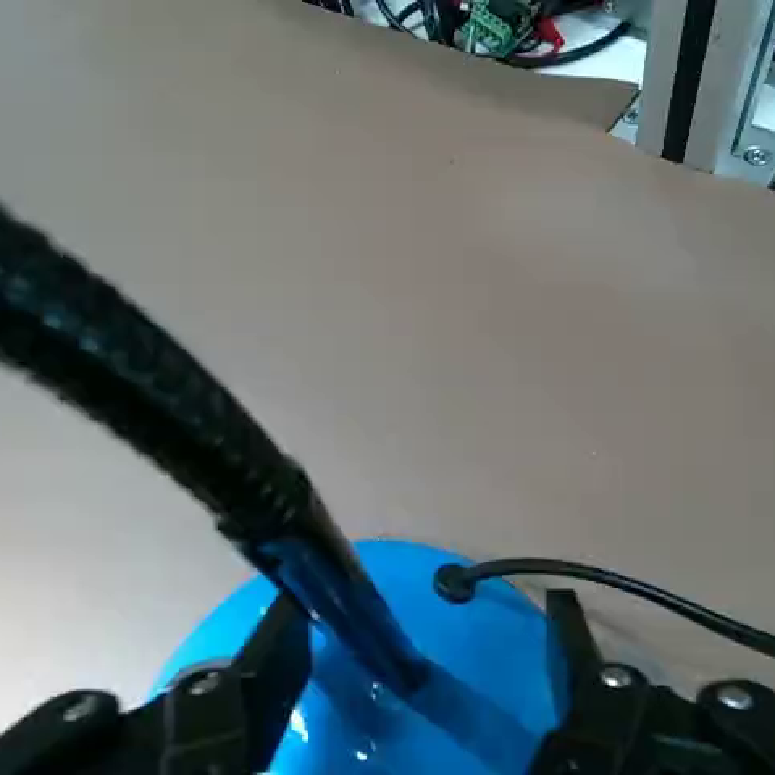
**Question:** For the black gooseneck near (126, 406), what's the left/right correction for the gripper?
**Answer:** Estimate: 16 mm left.

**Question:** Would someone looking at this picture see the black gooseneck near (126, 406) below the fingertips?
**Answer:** No.

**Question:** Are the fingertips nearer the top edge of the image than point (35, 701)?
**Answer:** Yes.

